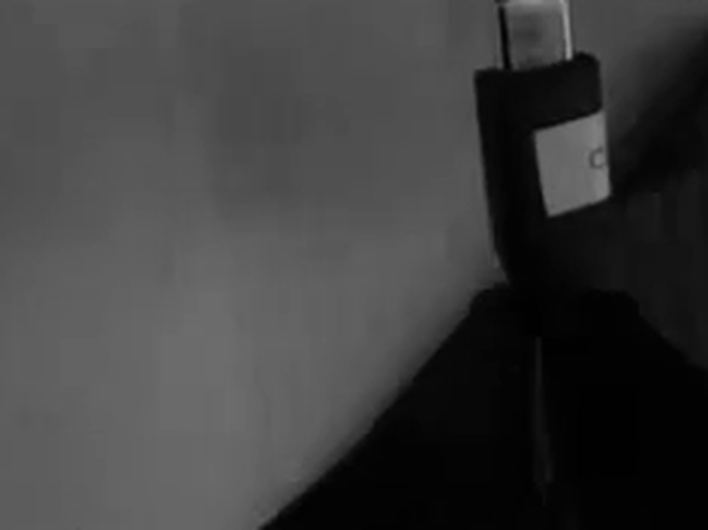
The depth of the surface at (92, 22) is 11.2 centimetres.
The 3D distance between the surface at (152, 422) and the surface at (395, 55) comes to 5.8 centimetres.
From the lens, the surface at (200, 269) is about 12.5 centimetres away.
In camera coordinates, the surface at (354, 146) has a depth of 12.1 centimetres.
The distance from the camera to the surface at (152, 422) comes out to 13.4 centimetres.
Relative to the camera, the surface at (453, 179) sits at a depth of 12.4 centimetres.
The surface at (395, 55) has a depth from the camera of 11.7 centimetres.
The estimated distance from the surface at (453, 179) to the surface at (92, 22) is 4.7 centimetres.
